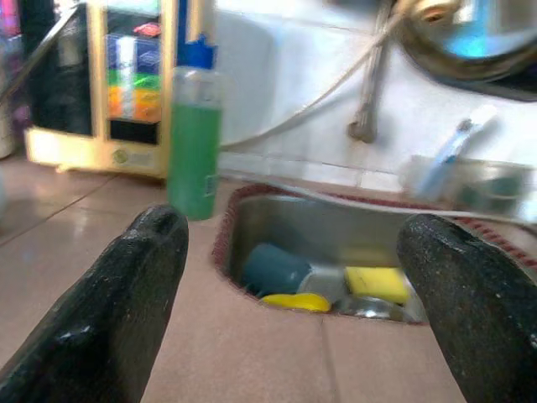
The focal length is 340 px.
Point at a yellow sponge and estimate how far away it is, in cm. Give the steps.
Location: (384, 283)
Opposite edges: (347, 282), (407, 286)
Size in pixels = √((407 − 347)² + (286 − 282)²) = 60 px
Physical size ≈ 10.3 cm
Depth = focal length × physical size ÷ size in pixels = 340 × 10.3 ÷ 60 = 58.4 cm
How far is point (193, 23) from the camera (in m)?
0.415
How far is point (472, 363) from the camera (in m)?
0.071
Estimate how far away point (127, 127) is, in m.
0.456
